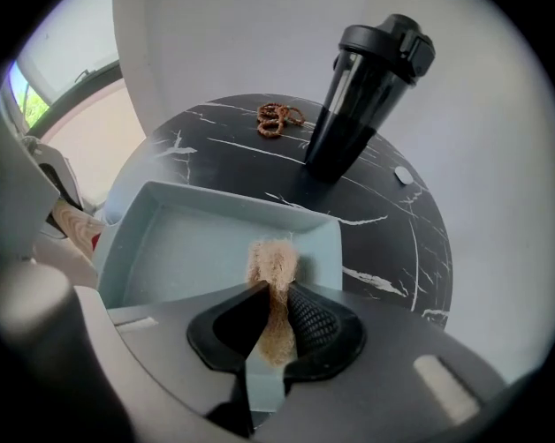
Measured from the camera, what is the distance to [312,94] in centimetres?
44.9

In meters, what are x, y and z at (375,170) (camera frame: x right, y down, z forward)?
(0.215, -0.111, 0.244)

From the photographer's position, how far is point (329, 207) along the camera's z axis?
0.171m

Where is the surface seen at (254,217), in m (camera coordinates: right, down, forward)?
(-0.023, -0.004, 0.132)

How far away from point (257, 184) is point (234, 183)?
0.029 m

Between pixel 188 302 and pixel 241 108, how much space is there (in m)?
0.392

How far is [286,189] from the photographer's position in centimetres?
17.2

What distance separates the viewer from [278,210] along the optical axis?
0.119 m

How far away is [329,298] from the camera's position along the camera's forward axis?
7.4 cm

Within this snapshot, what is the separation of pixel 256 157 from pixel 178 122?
0.222 meters

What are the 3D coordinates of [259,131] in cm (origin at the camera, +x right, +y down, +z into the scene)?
(-3.5, -17.1, 22.3)

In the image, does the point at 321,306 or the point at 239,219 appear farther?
the point at 239,219

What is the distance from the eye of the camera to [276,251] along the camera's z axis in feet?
0.367

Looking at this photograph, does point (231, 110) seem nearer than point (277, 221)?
No

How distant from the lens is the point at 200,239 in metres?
0.122

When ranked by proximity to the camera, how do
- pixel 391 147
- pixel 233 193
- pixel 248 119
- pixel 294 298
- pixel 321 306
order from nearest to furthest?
pixel 321 306 < pixel 294 298 < pixel 233 193 < pixel 248 119 < pixel 391 147

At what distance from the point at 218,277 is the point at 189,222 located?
65 mm

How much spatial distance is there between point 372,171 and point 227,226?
0.975 ft

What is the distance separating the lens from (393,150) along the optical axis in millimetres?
347

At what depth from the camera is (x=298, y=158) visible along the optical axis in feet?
0.673

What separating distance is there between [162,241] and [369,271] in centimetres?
23.8

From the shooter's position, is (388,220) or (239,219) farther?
(388,220)

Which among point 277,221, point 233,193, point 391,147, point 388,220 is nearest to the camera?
point 277,221
